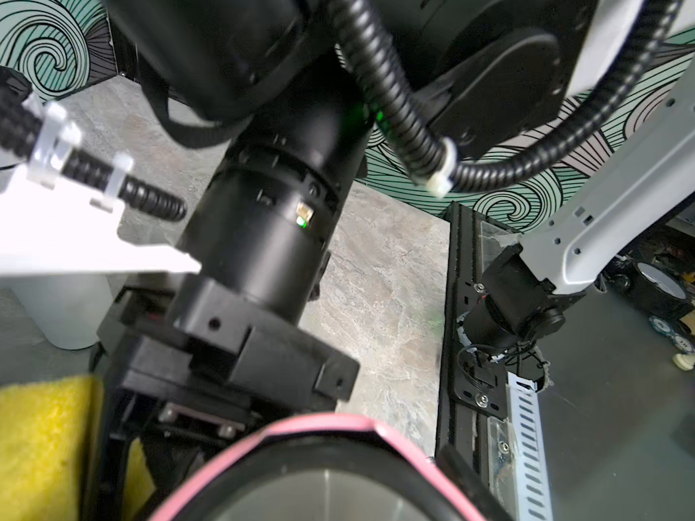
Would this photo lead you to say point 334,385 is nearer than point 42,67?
Yes

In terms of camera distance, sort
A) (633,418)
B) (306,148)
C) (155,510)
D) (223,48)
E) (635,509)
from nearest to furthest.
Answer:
(155,510) < (223,48) < (306,148) < (635,509) < (633,418)

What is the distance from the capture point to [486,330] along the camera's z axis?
41.8 centimetres

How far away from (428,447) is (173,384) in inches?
13.29

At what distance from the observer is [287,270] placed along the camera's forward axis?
11.2 centimetres

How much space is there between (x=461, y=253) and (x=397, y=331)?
0.22 m

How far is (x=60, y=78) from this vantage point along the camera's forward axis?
1.801ft

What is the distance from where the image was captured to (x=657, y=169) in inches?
10.06

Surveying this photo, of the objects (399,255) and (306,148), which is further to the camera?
(399,255)

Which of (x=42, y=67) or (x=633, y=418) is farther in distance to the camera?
(x=42, y=67)

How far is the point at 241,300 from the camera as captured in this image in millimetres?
85

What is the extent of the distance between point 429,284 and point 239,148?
1.453 ft

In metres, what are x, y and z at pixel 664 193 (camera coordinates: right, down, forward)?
(0.228, -0.044, 0.259)

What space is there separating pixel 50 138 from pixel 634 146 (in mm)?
355

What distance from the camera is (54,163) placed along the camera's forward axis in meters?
0.08

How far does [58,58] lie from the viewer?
0.54 meters

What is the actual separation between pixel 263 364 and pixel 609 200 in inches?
12.18

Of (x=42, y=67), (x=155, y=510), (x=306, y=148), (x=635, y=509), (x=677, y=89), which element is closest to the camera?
(x=155, y=510)

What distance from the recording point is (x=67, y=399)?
0.281ft

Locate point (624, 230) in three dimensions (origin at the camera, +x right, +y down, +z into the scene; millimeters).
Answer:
(222, -22, 285)

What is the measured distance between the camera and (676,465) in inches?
17.66

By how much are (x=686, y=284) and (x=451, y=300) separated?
580 mm

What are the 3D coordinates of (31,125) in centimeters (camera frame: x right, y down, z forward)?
(-8.1, -3.3, 7.9)
